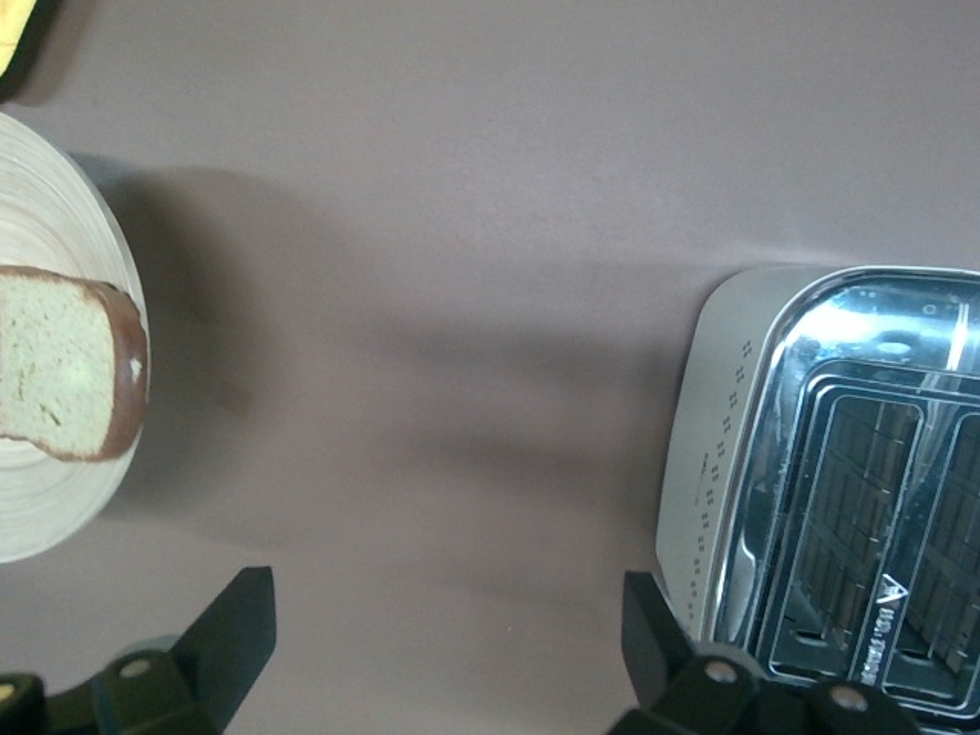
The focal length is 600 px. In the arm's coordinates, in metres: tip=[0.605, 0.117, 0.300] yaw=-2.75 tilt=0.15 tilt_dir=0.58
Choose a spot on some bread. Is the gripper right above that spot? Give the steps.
Bread: at (60, 382)
Where the gripper would land: (532, 391)
Offset right in the picture: about -0.285 m
Offset up in the picture: about 0.025 m
Picture right, in the arm's axes = (cos(yaw), sin(yaw)) = (cos(-2.75), sin(-2.75)) = (-0.924, -0.382)
Picture up, in the arm's axes = (-sin(yaw), cos(yaw)) = (0.382, -0.924)
Move = offset right * picture right + offset up * picture up = -0.285 * (-0.924, -0.382) + 0.025 * (0.382, -0.924) = (0.273, 0.086) m
New position = tip + move = (0.605, 0.117) + (0.273, 0.086) = (0.878, 0.203) m
Distance to move = sqrt(0.273^2 + 0.086^2) = 0.286 m
Lined up (within 0.02 m)? 0.286 >= 0.02, so no
